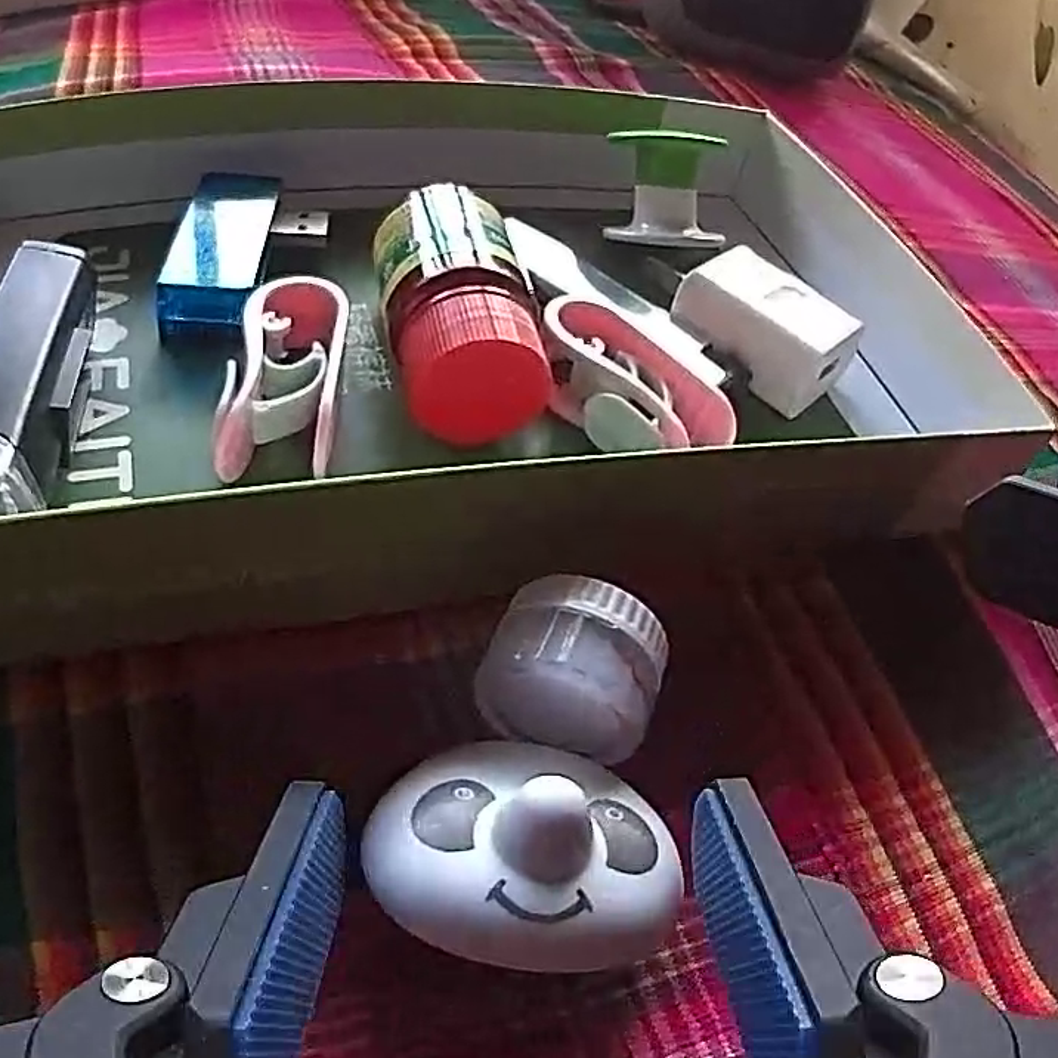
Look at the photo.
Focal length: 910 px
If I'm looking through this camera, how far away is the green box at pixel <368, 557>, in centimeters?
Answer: 14.1
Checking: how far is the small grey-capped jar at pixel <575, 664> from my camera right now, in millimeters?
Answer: 130
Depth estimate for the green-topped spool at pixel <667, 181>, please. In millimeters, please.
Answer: 228
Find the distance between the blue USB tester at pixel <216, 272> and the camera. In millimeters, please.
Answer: 183
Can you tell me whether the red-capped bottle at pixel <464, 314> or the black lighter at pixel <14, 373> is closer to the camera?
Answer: black lighter
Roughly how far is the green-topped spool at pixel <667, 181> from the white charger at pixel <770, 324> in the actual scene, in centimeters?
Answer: 5.6
